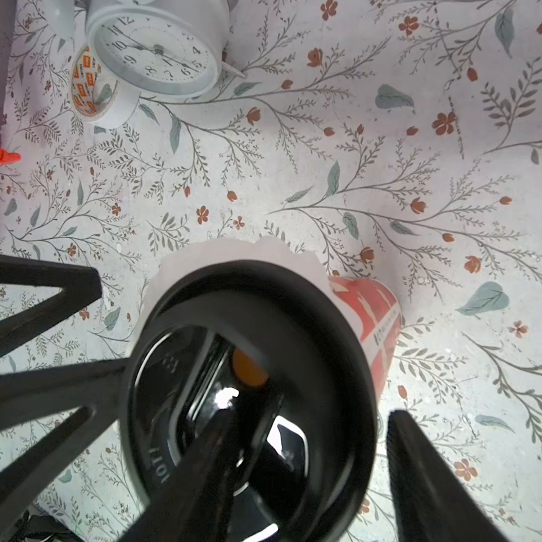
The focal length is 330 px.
**Question:** The white alarm clock: left or right of the hand? Answer in a sentence.
**Answer:** With respect to the fingers, the white alarm clock is located on the left.

**Question:** Would the gripper still be short of the white alarm clock after advancing 0.094 metres in the direction it points?
**Answer:** Yes.

**Question:** Along the gripper frame's vertical axis, how far is the white alarm clock from where the gripper points? Answer in a sentence.
**Answer:** Viewed through the wrist-mounted camera, the white alarm clock is displaced vertically from the gripper's boresight by 0.13 metres up.

